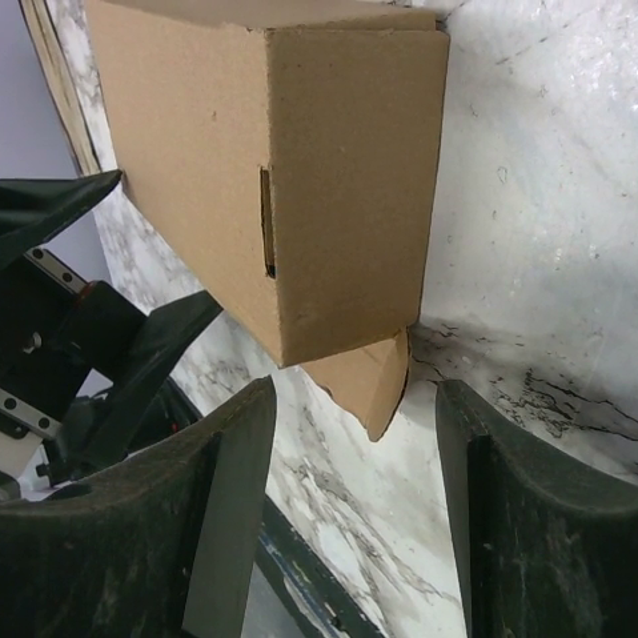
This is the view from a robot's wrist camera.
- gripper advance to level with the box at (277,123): 3.2 centimeters
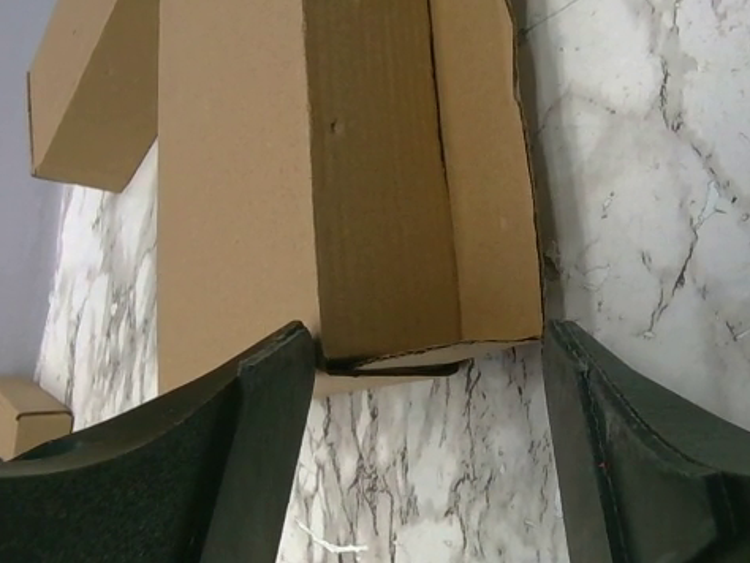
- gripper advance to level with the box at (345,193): 3.6 centimeters
